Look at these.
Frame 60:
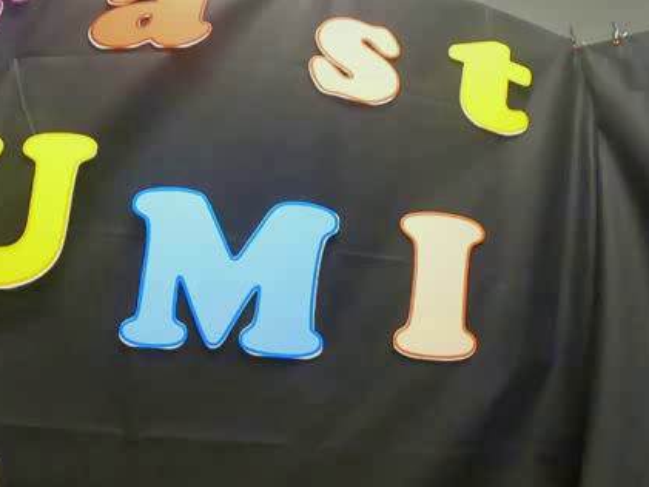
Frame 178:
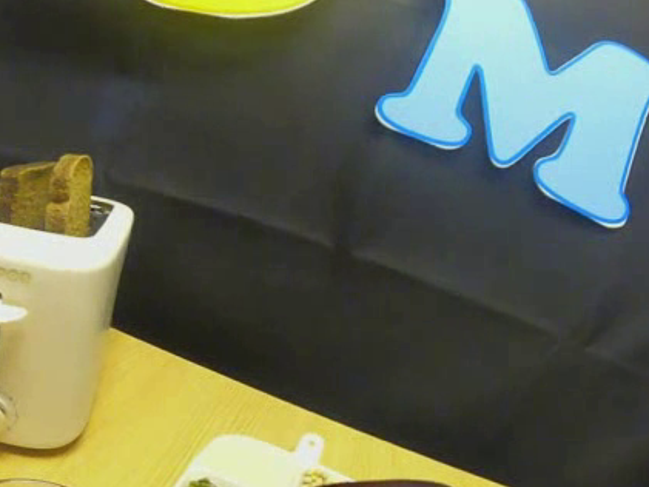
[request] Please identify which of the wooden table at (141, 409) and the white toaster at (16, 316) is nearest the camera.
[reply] The white toaster.
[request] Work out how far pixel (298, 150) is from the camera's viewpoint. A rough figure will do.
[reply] 547 millimetres.
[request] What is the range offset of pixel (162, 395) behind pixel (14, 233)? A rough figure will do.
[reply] 161 millimetres.
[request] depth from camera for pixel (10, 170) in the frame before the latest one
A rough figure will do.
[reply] 721 millimetres.
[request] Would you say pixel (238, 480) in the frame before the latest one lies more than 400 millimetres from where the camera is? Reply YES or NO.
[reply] YES.
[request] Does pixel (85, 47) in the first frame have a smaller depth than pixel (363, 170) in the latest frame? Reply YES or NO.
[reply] NO.
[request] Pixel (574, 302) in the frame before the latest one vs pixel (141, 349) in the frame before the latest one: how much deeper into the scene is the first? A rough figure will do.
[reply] 231 millimetres.
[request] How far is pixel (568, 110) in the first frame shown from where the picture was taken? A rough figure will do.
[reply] 1124 millimetres.
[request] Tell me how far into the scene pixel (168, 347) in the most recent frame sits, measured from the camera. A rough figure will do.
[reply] 560 millimetres.
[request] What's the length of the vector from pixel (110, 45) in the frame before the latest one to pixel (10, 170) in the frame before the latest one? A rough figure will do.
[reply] 324 millimetres.
